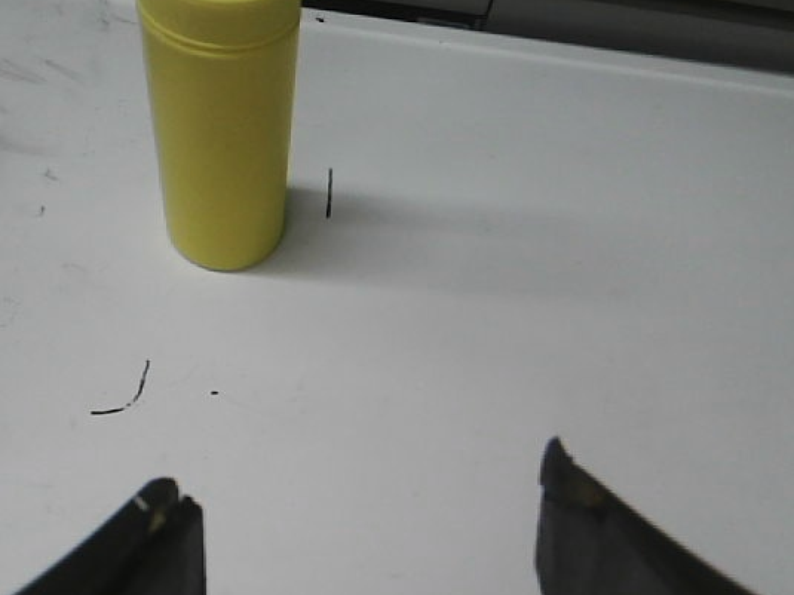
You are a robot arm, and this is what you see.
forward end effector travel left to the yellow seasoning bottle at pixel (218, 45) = 0.190 m
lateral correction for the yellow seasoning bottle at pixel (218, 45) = left: 0.053 m
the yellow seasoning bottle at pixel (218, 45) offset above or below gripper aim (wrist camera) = up: 0.073 m
